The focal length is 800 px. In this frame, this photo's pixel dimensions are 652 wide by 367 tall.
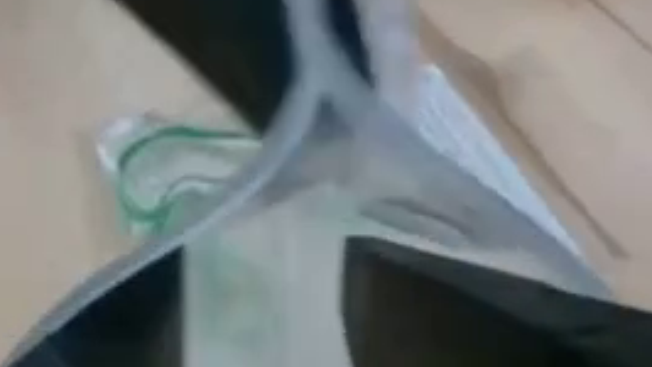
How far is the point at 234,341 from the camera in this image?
0.262 meters

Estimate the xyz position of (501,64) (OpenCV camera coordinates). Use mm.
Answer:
(75, -53, 365)

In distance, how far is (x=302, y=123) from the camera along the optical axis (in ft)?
0.265

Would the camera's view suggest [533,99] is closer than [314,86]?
No

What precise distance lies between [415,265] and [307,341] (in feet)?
0.587

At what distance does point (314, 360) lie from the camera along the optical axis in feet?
0.855

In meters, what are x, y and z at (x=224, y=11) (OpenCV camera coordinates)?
(-0.010, -0.017, 0.079)

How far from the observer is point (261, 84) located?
3.18 inches

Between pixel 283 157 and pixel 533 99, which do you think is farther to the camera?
pixel 533 99

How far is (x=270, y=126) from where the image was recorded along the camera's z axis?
0.275ft

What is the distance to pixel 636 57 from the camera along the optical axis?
0.374 meters

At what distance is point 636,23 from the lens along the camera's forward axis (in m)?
0.392

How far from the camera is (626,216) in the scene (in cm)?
31.2

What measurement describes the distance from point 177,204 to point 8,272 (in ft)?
0.218

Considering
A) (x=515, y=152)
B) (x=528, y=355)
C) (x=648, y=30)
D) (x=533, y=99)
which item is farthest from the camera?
(x=648, y=30)

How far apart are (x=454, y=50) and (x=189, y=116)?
0.125 m

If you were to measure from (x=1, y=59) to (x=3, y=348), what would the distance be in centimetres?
15.2

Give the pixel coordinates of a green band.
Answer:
(172,165)
